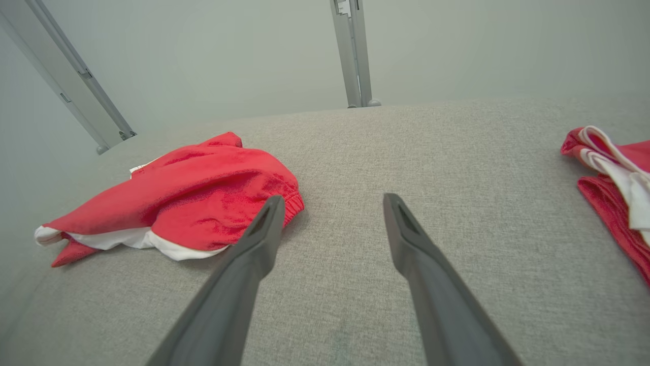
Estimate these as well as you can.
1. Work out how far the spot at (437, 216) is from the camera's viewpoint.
About 20.0 cm
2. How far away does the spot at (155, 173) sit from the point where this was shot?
About 24.0 cm
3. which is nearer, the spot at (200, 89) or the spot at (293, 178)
The spot at (293, 178)
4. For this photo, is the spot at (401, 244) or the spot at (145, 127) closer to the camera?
The spot at (401, 244)
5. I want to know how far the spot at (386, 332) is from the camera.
About 14.9 cm
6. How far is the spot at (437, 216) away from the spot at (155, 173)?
About 26.0 cm
